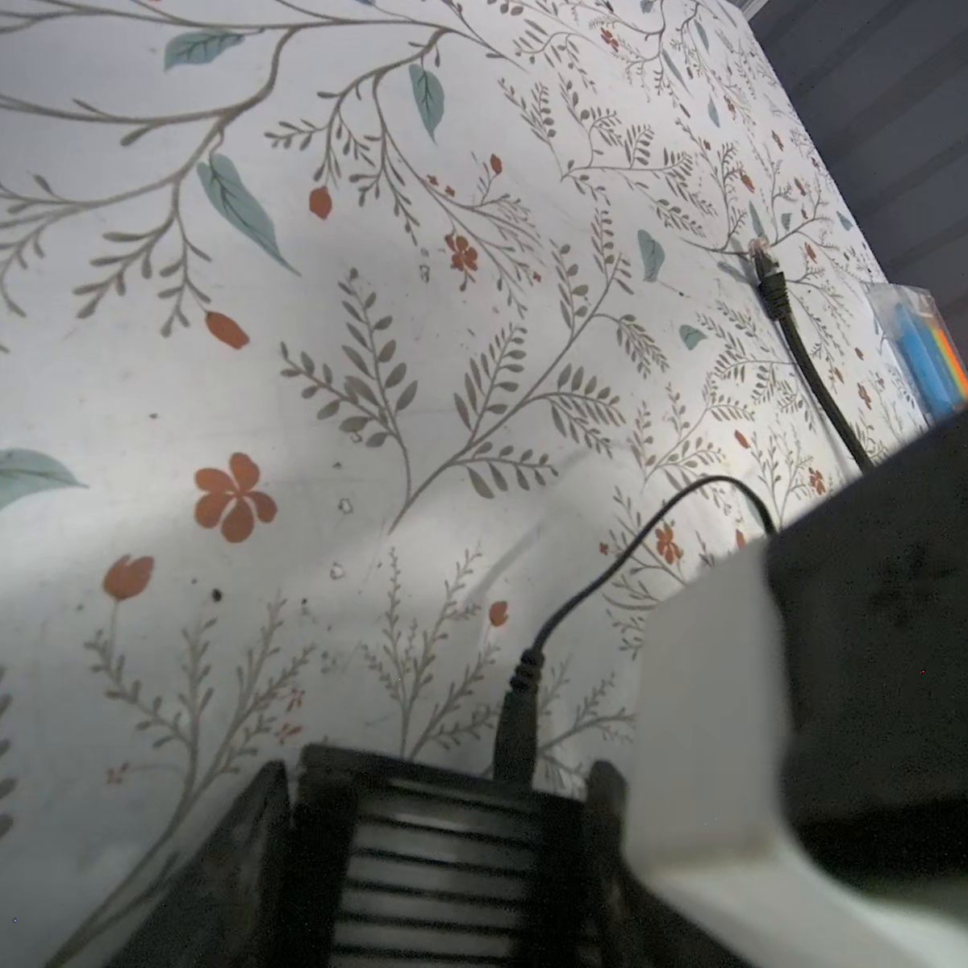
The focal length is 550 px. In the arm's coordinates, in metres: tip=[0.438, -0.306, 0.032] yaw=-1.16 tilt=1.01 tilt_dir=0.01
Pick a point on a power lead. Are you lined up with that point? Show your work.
Power lead: at (519, 712)
Going straight down, the gripper lands at: (435, 798)
Gap right in the picture ~ 0.025 m
Gap up in the picture ~ 0.014 m
Picture right, in the arm's axes = (cos(yaw), sin(yaw)) = (cos(-1.16), sin(-1.16)) = (0.399, -0.917)
Picture up, in the arm's axes = (-sin(yaw), cos(yaw)) = (0.917, 0.399)
Move = gap right * picture right + gap up * picture up = 0.025 * (0.399, -0.917) + 0.014 * (0.917, 0.399) = (0.023, -0.017) m
New position = tip + move = (0.438, -0.306) + (0.023, -0.017) = (0.461, -0.323) m
Length of the move = sqrt(0.023**2 + (-0.017)**2) = 0.029 m
Lined up (within 0.02 m)? 0.029 >= 0.02, so no
